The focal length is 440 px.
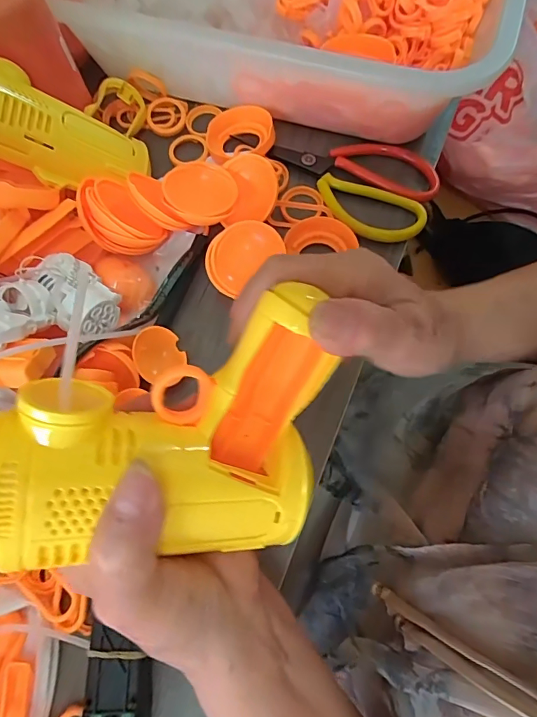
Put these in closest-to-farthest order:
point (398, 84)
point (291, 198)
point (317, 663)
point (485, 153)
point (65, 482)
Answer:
point (65, 482)
point (317, 663)
point (398, 84)
point (291, 198)
point (485, 153)

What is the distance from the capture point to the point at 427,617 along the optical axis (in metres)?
0.214

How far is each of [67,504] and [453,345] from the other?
0.561 ft

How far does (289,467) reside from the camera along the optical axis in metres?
0.187

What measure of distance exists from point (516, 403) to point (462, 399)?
0.177ft

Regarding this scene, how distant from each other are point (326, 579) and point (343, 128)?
0.360 m

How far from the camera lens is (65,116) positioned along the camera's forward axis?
0.306 meters

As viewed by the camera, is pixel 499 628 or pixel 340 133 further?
pixel 340 133

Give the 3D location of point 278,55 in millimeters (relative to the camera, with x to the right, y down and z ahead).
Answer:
(7, -204, 294)

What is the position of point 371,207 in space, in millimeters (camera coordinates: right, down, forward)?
(85, -124, 359)

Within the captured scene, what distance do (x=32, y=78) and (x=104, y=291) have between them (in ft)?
0.554

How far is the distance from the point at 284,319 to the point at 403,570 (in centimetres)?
18.0

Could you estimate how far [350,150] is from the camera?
0.368 m

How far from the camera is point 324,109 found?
1.148 ft

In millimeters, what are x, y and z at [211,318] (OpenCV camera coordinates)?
(-42, -30, 324)

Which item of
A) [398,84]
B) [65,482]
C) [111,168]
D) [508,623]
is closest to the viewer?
[65,482]

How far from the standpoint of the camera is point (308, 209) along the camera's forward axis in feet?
1.153

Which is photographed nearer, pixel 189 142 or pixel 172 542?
pixel 172 542

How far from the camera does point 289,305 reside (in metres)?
0.170

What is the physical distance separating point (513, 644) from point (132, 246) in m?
0.312

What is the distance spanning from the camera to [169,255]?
34.0cm

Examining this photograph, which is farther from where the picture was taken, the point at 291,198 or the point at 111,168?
the point at 291,198

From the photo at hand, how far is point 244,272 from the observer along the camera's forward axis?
31.9 cm
